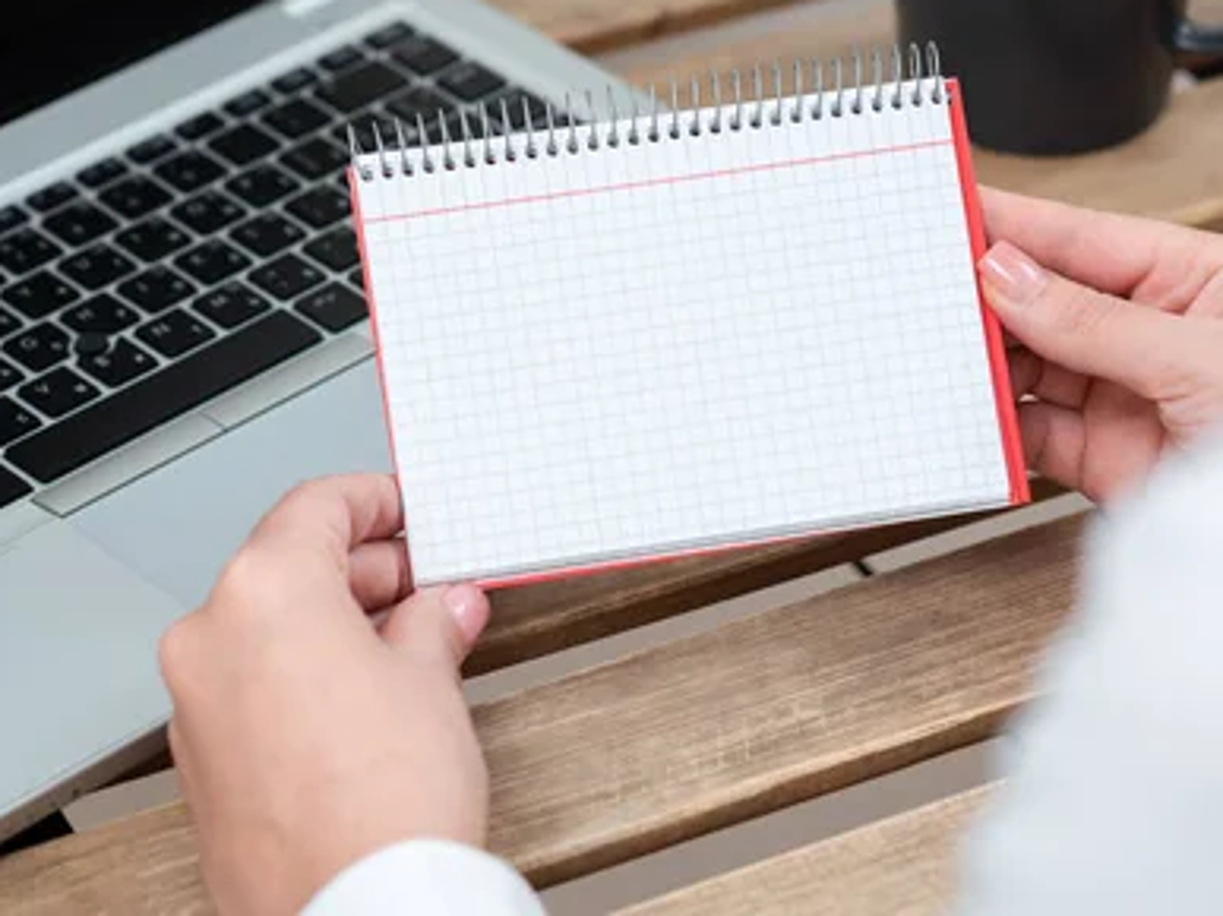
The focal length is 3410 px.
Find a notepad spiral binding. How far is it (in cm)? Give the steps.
Position in the image: (662, 121)
Opposite edges: (352, 159), (940, 71)
Span in the image = √((940 - 352)² + (159 - 71)²) = 595 px
Real span ≈ 14.0 cm
Depth = focal length × real span / span in the image = 3410 × 14.0 / 595 = 80.2 cm
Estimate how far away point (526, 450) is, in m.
0.78
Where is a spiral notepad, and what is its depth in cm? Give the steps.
Position in the image: (681, 326)
Opposite edges: (377, 364), (978, 295)
Span in the image = √((978 - 377)² + (364 - 295)²) = 605 px
Real span ≈ 14.0 cm
Depth = focal length × real span / span in the image = 3410 × 14.0 / 605 = 78.9 cm
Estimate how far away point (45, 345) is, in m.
0.88
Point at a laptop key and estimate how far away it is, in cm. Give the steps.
Position in the image: (162, 396)
Opposite edges: (14, 465), (308, 326)
Span in the image = √((308 - 14)² + (465 - 326)²) = 325 px
Real span ≈ 8.3 cm
Depth = focal length × real span / span in the image = 3410 × 8.3 / 325 = 87.1 cm
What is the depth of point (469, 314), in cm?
78.6
